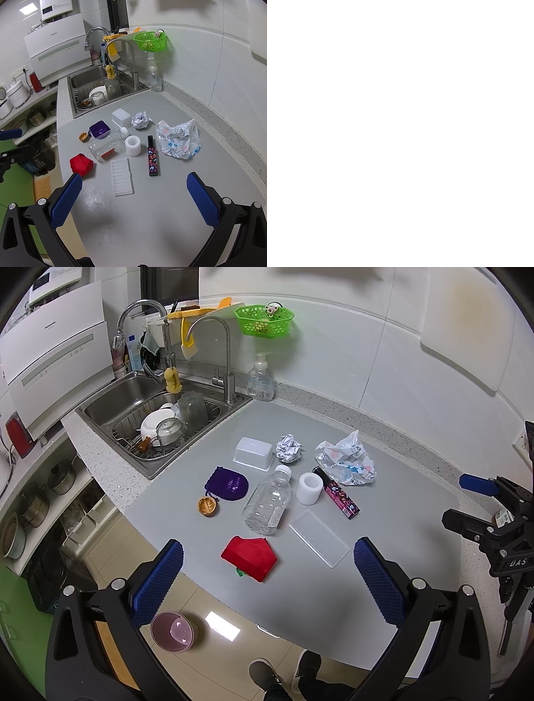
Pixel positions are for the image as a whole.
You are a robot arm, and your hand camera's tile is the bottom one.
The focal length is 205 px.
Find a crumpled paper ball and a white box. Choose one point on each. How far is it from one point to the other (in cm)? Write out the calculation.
Crumpled paper ball: at (289, 448), depth ≈ 40.5 cm
White box: at (254, 453), depth ≈ 40.4 cm
Gap in the image plane ≈ 7.1 cm
Depth gap = 40.5 − 40.4 = 0.1 cm
Distance = √(gap in the image plane² + depth gap²) = √(7.1² + 0.1²) = 7.1 cm
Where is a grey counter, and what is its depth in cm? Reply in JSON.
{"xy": [328, 606], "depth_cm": 26.1}
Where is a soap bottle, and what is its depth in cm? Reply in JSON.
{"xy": [262, 379], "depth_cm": 55.2}
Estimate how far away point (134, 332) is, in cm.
67.0
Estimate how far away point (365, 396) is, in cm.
46.9
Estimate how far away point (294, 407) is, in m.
0.588
